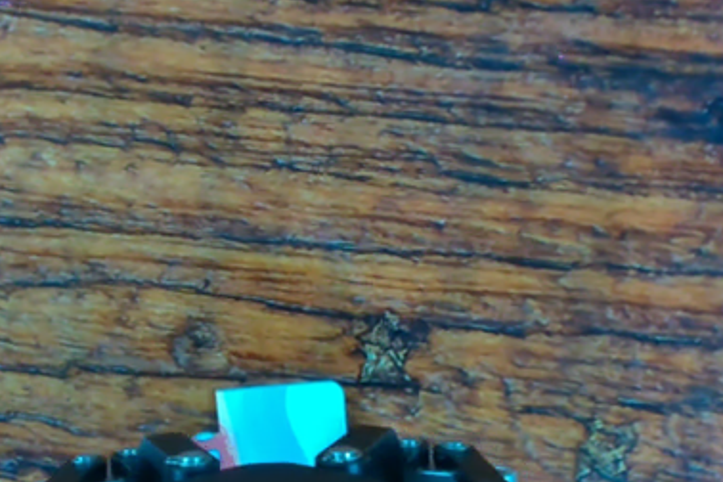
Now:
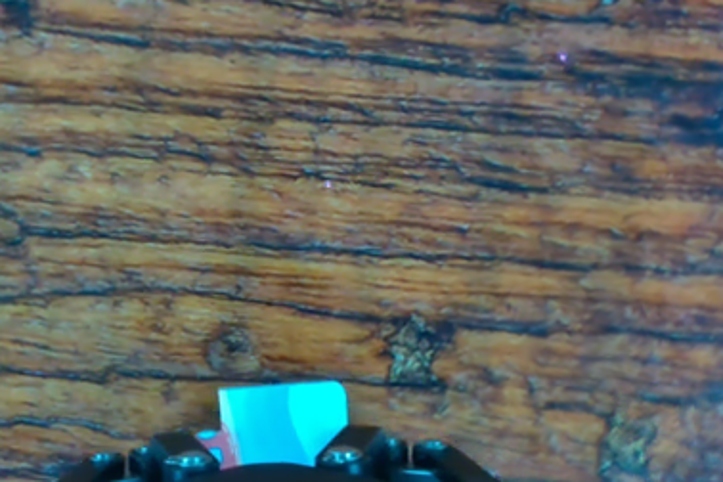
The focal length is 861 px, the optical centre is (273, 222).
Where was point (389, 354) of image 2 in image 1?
[361, 353]
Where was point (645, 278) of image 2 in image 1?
[628, 278]
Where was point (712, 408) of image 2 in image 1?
[696, 415]
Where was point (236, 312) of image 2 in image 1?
[203, 307]
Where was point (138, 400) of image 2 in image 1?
[100, 396]
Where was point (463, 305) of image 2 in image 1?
[439, 303]
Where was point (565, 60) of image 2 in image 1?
[547, 50]
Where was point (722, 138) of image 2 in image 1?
[710, 134]
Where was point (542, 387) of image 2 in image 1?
[519, 389]
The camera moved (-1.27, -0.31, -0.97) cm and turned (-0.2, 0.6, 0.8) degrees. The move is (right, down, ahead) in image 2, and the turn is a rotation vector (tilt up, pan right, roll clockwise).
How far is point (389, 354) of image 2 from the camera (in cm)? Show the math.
Same point in image 1: (361, 353)
Lens distortion: small
With the camera's turn undone = (361, 353) rotated by (0.2, -0.6, -0.8) degrees = (354, 349)
Parallax in x = 354 - 389 = -35 px
Pixels from centre = 354 - 273 = 81 px
Depth = (focal length × move right - pixels from centre × move ahead) / parallax = (861 × (-1.27) - 81 × (-0.97)) / (-35) = (-1093.47 - (-78.57)) / (-35) = -1014.9 / (-35) = 29.0 cm
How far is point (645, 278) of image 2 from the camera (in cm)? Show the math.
Same point in image 1: (628, 278)
Lens distortion: small
With the camera's turn undone = (628, 278) rotated by (0.2, -0.6, -0.8) degrees = (618, 270)
Parallax in x = 618 - 645 = -27 px
Pixels from centre = 618 - 273 = 345 px
Depth = (focal length × move right - pixels from centre × move ahead) / parallax = (861 × (-1.27) - 345 × (-0.97)) / (-27) = (-1093.47 - (-334.65)) / (-27) = -758.82 / (-27) = 28.1 cm
